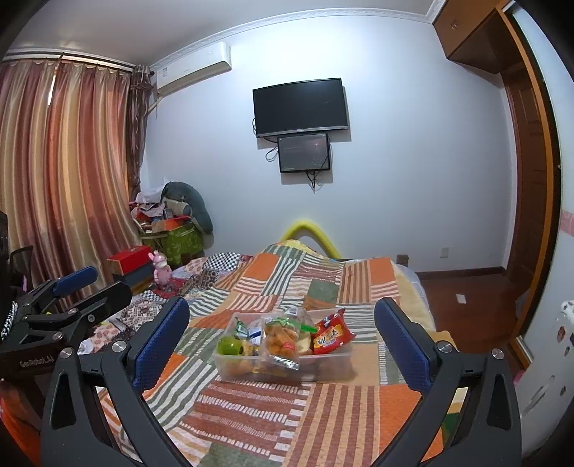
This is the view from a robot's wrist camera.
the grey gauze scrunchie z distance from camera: Grey gauze scrunchie not visible
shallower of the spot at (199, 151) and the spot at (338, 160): The spot at (338, 160)
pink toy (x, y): (161, 271)
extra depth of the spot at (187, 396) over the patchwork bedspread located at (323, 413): 0.2 ft
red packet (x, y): (332, 334)
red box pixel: (131, 260)
